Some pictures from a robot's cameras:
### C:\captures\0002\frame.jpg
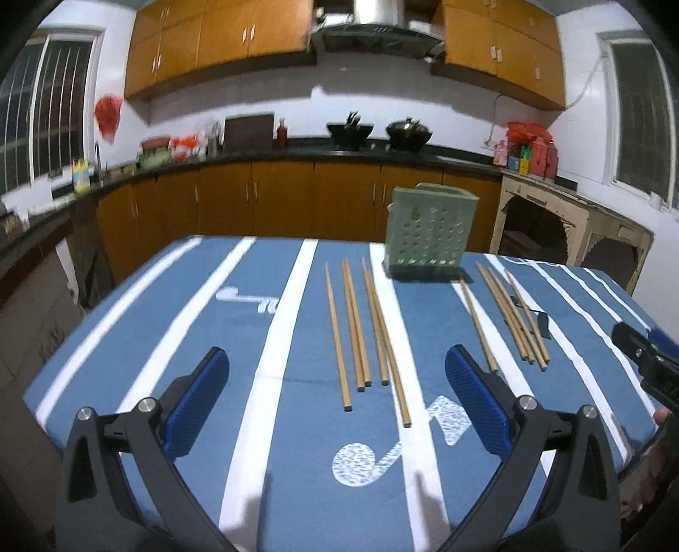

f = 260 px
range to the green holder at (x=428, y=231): 0.37 m.
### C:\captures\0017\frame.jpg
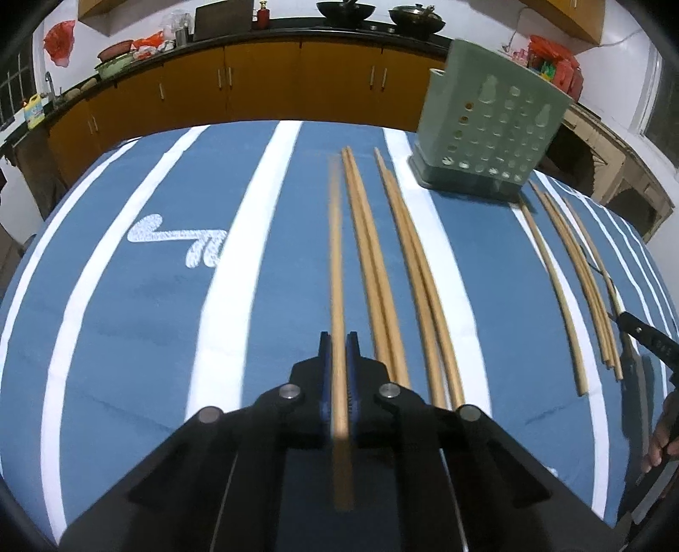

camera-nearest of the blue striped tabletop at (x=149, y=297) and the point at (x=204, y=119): The blue striped tabletop at (x=149, y=297).
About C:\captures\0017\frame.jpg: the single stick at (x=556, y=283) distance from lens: 0.17 m.
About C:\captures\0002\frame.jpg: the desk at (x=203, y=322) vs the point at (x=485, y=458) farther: The desk at (x=203, y=322).
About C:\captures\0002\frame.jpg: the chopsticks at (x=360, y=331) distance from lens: 0.30 m.
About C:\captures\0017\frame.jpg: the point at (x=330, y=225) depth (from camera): 0.18 m.
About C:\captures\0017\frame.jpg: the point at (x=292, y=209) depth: 0.19 m.
